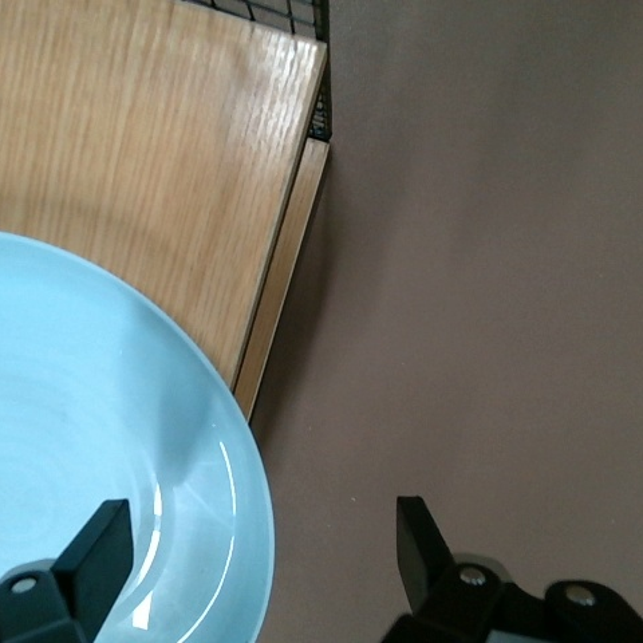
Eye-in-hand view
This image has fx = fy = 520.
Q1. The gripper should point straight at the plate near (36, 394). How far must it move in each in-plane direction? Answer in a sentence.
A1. Move 72 millimeters left and 37 millimeters up to align with the plate.

